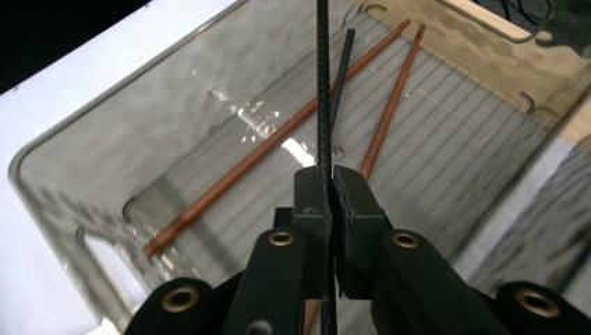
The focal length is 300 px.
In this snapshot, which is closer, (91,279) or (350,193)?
(350,193)

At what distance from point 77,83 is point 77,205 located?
144 millimetres

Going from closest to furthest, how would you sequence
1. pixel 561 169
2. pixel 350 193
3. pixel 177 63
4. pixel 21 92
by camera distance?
pixel 350 193
pixel 177 63
pixel 561 169
pixel 21 92

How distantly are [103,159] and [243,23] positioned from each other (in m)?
0.108

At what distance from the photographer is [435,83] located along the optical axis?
21.8 centimetres

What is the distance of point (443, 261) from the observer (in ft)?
0.206

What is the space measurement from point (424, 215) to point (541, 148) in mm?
91

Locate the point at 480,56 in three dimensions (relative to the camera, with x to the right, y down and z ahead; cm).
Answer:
(13.3, -8.0, 21.5)

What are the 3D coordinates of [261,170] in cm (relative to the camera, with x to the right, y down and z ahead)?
(-2.2, 0.2, 20.0)

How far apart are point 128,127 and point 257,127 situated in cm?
8.2

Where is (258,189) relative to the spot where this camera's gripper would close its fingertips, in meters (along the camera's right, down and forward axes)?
(-0.032, 0.005, 0.083)

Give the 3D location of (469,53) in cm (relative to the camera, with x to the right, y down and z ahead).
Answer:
(12.7, -8.4, 21.9)

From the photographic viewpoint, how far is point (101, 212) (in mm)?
167

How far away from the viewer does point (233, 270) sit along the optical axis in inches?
6.97

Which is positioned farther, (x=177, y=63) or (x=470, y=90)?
(x=470, y=90)

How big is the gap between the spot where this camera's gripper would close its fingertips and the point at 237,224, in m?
0.091

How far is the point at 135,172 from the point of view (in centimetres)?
18.6

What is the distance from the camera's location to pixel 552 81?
191mm

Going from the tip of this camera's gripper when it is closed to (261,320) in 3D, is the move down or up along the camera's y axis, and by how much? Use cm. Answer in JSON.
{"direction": "down", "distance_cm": 1.6}

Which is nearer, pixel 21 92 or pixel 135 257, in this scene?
pixel 135 257

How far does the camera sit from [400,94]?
216 mm

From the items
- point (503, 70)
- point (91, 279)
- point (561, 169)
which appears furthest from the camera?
point (503, 70)

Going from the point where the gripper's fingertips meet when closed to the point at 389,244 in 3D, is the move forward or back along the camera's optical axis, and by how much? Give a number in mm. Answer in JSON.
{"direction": "back", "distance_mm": 44}

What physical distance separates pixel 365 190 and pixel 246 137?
13.7 centimetres

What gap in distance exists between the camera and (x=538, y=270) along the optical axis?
11.9cm

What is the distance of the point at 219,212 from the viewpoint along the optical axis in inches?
7.52

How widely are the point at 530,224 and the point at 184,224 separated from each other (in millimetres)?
196
